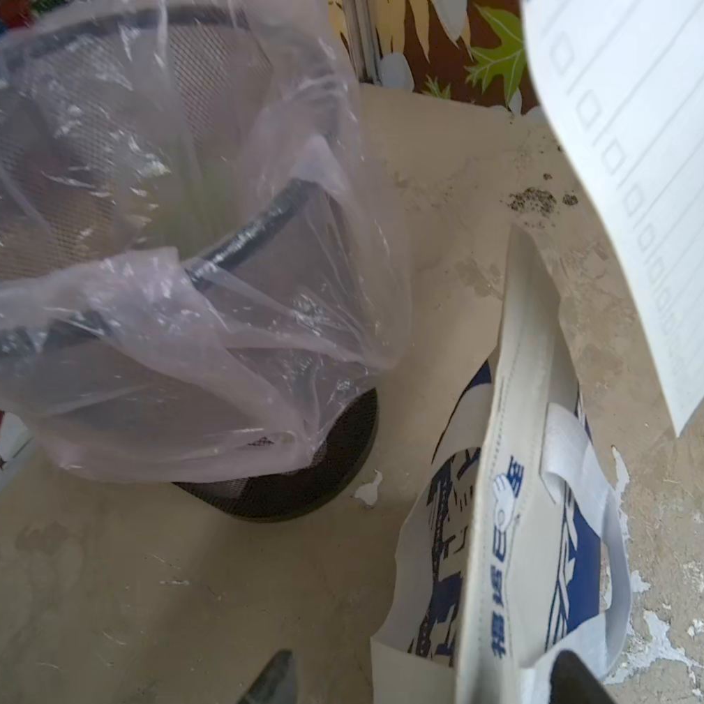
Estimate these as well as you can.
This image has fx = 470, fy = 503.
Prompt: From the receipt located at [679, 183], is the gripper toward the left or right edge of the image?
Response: left

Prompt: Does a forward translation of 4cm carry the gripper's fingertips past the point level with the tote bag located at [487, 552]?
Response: yep

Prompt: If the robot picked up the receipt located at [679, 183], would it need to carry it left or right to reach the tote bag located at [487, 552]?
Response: left

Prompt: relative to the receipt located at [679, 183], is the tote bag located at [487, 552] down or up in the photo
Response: down

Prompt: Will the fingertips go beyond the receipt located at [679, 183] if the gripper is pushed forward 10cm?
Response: yep

